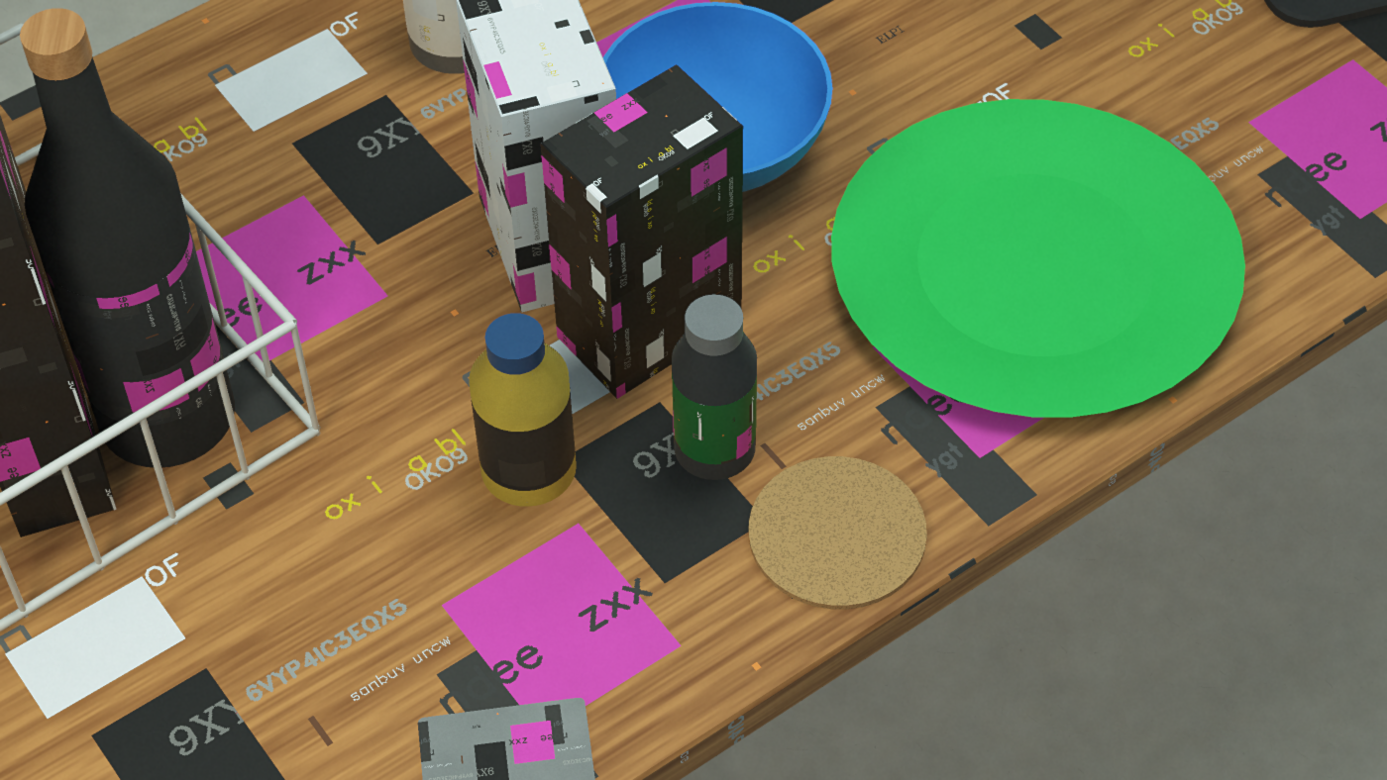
Is the coaster located at (837,533) nearer than 9.6 ft to the camera or not? (Y/N)
=> Y.
Give the 3D distance separating the coaster located at (837,533) and point (416,38).
=> 1.4 ft.
How far into the scene is the bottle located at (522,414), counting from the camera?
=> 4.3 ft.
